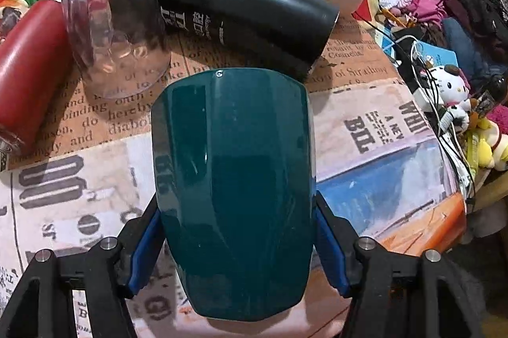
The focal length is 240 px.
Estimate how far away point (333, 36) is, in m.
0.217
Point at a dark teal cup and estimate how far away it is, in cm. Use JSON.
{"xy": [234, 191], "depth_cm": 7.5}
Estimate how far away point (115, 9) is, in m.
0.106
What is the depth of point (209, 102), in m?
0.079
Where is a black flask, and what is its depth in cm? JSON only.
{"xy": [238, 9], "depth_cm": 14.1}
